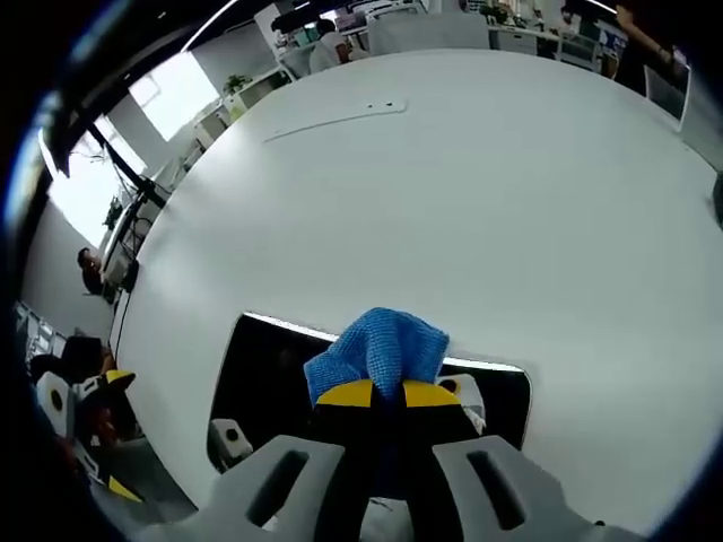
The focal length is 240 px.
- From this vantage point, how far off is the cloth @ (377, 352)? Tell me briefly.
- Estimated at 0.103 m.
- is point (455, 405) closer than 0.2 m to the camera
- yes
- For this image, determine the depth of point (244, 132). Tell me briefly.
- The depth is 0.506 m.
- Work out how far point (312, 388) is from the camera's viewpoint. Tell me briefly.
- About 0.116 m from the camera.
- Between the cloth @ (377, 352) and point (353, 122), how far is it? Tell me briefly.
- Just about 0.345 m.
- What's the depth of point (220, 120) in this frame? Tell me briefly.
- Somewhere near 3.159 m.
